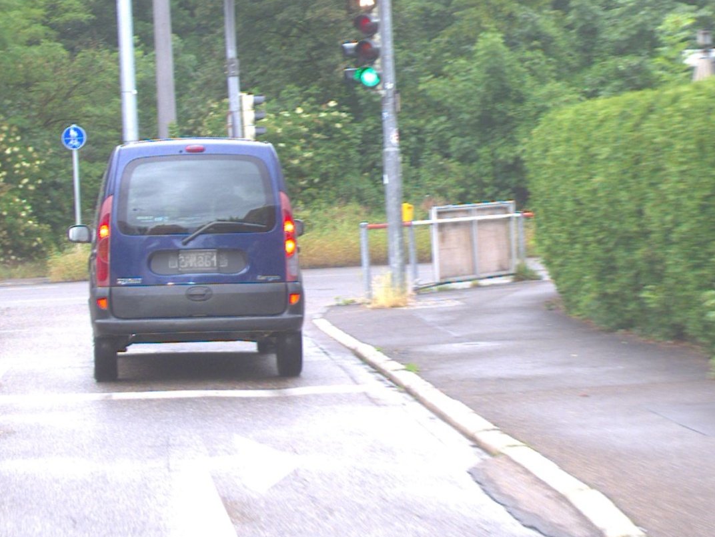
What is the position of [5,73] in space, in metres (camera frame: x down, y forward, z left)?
(-4.02, 47.31, 7.33)

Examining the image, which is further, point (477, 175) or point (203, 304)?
point (477, 175)

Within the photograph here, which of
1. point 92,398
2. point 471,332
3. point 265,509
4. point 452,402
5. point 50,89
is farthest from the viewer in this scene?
point 50,89

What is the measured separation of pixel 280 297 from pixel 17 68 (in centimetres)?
3456

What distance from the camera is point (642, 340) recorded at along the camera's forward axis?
19.0m

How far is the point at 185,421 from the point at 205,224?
2.79 metres

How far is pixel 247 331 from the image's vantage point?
55.1 ft

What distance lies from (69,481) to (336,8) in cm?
3970

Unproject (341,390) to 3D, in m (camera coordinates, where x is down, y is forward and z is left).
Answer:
(0.87, 16.54, 0.11)

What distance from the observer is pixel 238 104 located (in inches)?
1951

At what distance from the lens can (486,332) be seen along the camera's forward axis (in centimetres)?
2094

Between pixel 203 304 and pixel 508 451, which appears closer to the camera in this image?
pixel 508 451

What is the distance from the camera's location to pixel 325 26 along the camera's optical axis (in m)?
53.3

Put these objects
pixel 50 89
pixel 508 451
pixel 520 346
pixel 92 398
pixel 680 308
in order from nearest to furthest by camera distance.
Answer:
pixel 508 451
pixel 92 398
pixel 680 308
pixel 520 346
pixel 50 89

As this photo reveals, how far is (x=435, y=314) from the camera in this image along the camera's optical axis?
77.2 feet

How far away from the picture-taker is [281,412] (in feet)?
49.7

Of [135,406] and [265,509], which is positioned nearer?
[265,509]

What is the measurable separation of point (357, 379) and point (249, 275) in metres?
1.23

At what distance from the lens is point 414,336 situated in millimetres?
21253

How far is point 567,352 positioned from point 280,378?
234 centimetres

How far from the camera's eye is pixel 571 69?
1907 inches

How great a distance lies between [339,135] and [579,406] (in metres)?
35.8

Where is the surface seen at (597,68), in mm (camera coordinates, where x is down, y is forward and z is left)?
(-4476, 51614, -5416)
